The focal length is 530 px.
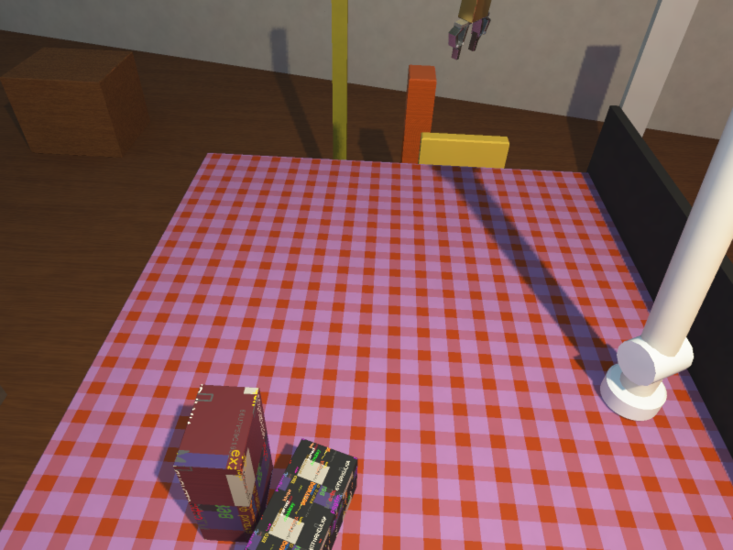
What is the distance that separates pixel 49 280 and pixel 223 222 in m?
1.493

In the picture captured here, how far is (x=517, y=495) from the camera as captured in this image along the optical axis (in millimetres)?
644

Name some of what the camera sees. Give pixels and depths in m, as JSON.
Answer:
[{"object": "box", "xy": [225, 462], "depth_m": 0.485}]

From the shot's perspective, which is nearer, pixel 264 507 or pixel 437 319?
pixel 264 507

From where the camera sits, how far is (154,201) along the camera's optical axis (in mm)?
2571

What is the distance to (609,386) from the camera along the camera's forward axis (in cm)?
73.1

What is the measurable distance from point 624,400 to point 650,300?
0.271 metres

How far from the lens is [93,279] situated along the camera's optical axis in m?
2.149

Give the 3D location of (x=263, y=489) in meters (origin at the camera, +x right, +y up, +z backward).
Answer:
(-0.117, -0.243, -0.601)

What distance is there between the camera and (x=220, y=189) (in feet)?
3.676

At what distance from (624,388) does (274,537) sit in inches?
19.63

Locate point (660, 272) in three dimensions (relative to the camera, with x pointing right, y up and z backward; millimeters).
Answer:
(494, 4, -889)

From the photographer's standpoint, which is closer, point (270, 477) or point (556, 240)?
point (270, 477)

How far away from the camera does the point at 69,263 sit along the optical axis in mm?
2215

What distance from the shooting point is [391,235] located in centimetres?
102.1

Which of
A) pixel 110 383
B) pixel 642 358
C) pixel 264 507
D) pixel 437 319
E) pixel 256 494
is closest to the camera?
pixel 256 494

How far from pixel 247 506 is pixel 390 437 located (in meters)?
0.225

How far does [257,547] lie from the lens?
524mm
